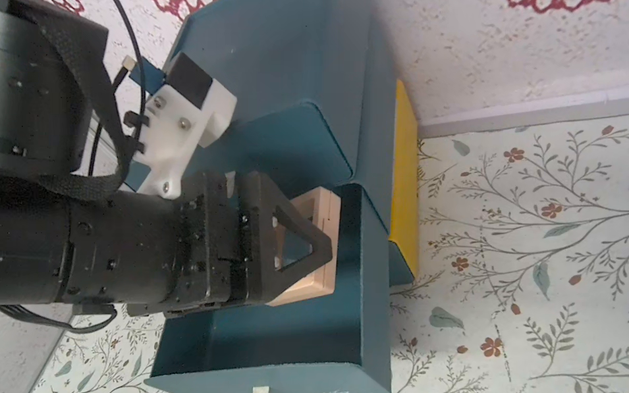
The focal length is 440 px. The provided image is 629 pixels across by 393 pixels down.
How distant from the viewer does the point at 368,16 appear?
0.434m

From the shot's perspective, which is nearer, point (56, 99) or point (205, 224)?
point (56, 99)

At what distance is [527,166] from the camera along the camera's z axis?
0.452 m

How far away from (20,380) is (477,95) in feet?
2.602

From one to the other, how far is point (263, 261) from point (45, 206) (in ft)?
0.355

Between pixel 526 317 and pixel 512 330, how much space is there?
0.015 meters

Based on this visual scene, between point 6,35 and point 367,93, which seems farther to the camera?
point 367,93

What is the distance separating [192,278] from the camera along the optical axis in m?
0.232

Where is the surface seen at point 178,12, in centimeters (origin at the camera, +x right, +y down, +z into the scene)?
(-17.5, -21.4, 58.2)

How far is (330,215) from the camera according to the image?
31.7 centimetres

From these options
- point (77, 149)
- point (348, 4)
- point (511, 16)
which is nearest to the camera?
point (77, 149)

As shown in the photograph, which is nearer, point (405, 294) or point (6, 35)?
point (6, 35)

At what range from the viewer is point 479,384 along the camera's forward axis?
34.8 centimetres

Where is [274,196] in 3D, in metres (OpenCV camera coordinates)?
(-0.024, 0.001, 0.258)

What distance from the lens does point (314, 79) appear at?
292 mm

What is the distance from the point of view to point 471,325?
0.380 meters

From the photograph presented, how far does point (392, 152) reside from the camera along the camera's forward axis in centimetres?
42.1

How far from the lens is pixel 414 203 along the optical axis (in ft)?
1.513

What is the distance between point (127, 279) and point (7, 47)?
0.350 ft

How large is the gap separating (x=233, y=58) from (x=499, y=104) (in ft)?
1.032

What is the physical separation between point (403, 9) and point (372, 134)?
18.1cm

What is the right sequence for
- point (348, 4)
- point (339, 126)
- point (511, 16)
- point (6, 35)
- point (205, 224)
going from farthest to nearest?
point (511, 16) > point (348, 4) > point (339, 126) > point (205, 224) > point (6, 35)

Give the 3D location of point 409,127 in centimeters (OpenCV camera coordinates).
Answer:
(10.3, -6.8, 50.1)
